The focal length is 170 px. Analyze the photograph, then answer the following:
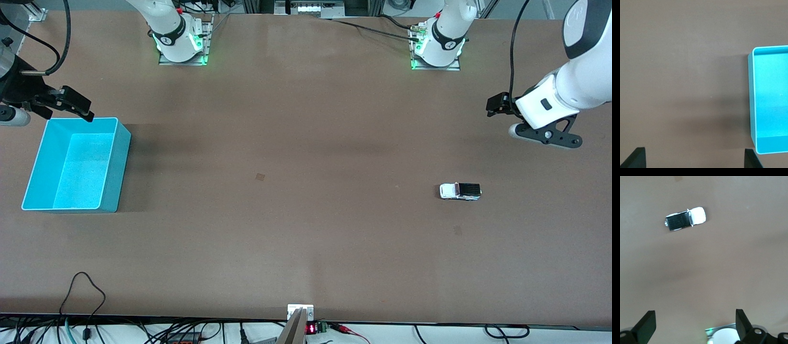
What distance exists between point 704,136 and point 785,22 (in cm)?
47.6

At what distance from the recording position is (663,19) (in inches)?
22.47

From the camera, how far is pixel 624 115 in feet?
1.97

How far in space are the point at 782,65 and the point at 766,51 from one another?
9.6cm

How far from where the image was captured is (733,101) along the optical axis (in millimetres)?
584

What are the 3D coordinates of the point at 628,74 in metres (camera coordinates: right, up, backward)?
(-0.263, 0.034, -0.590)

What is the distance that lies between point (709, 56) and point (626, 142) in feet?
1.42

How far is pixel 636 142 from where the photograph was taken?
1.995 feet

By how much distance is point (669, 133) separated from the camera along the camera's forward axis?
0.60 meters

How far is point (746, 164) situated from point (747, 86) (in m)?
0.46

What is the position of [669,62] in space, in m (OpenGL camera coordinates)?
(-0.118, 0.073, -0.581)

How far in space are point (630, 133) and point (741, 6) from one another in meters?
0.59

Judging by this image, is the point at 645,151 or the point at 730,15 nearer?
the point at 730,15

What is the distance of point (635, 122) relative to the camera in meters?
0.60

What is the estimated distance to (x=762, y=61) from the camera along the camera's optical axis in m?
0.57

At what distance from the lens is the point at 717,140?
597 millimetres

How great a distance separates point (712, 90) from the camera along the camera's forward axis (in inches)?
22.99

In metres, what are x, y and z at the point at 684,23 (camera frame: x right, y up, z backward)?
(-0.065, 0.200, -0.569)

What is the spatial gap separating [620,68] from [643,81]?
8.8 cm

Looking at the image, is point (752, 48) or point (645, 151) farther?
point (645, 151)
